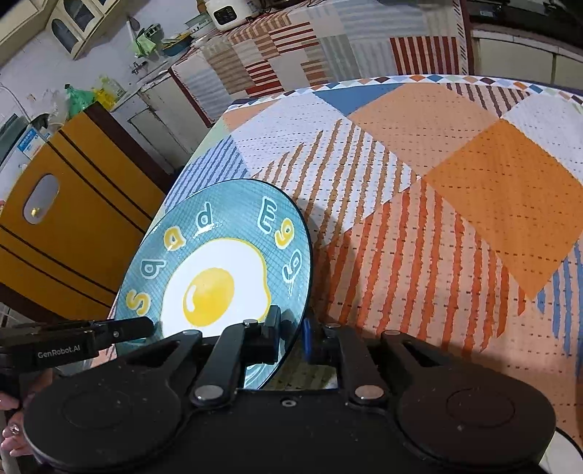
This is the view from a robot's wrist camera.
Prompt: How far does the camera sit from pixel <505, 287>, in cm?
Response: 12.4 centimeters

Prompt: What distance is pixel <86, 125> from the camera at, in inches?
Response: 13.7 inches

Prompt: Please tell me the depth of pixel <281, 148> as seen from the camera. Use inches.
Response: 10.9 inches

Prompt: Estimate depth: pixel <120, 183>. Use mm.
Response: 429 millimeters

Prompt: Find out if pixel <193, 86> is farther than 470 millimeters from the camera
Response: Yes

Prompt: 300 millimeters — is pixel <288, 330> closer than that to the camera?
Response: Yes

